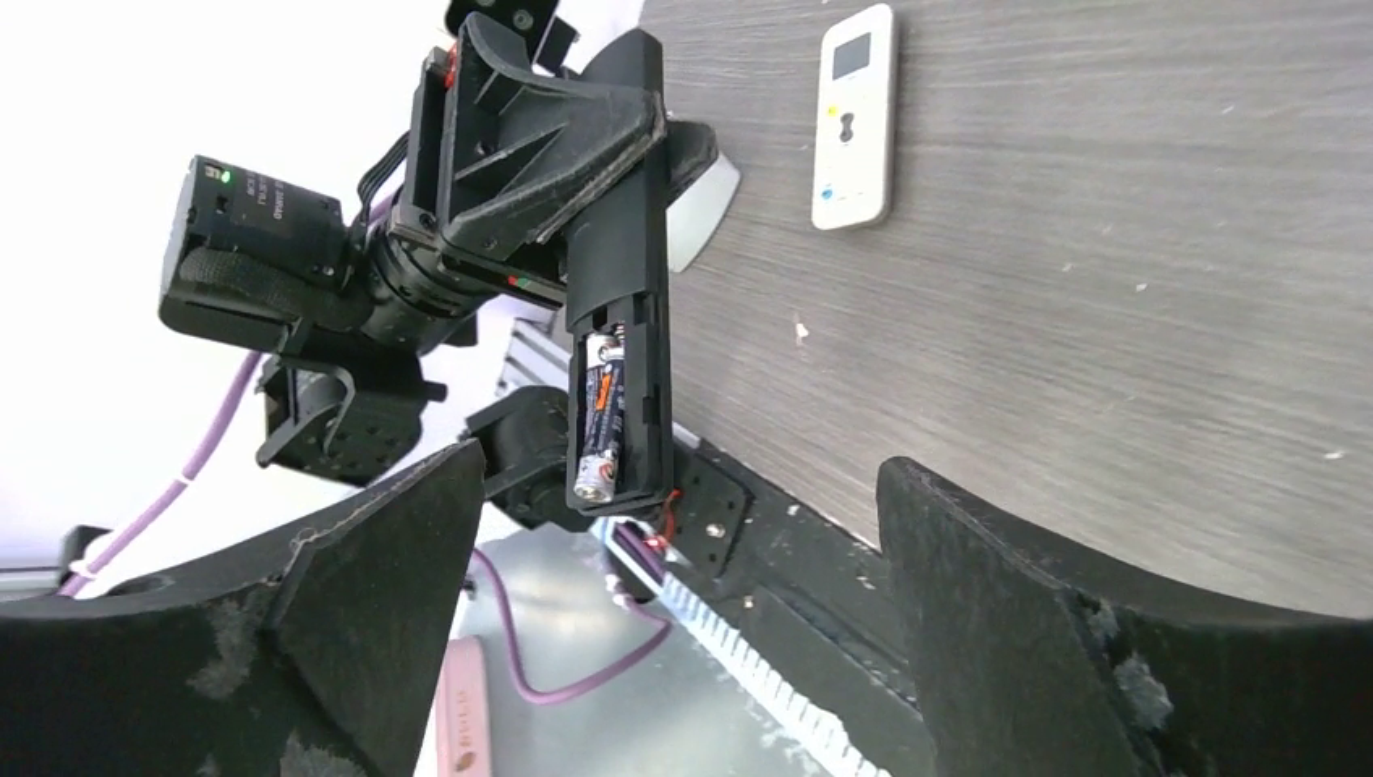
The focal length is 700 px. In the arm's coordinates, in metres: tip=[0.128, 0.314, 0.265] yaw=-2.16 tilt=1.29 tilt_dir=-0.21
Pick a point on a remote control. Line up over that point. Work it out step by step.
Remote control: at (850, 195)
Where the gripper would land: (1129, 512)
Offset right in the image ≈ -0.117 m
Offset up in the image ≈ 0.188 m
Image right, in the arm's axes = (cos(yaw), sin(yaw)) = (cos(-2.16), sin(-2.16)) = (-0.556, -0.831)
Image up, in the arm's axes = (-sin(yaw), cos(yaw)) = (0.831, -0.556)
Move = offset right * image right + offset up * image up = -0.117 * (-0.556, -0.831) + 0.188 * (0.831, -0.556) = (0.221, -0.007) m
New position = tip + move = (0.128, 0.314) + (0.221, -0.007) = (0.349, 0.307) m
Distance to move = sqrt(0.221^2 + (-0.007)^2) = 0.221 m
Already lined up (within 0.02 m)? 0.221 >= 0.02, so no
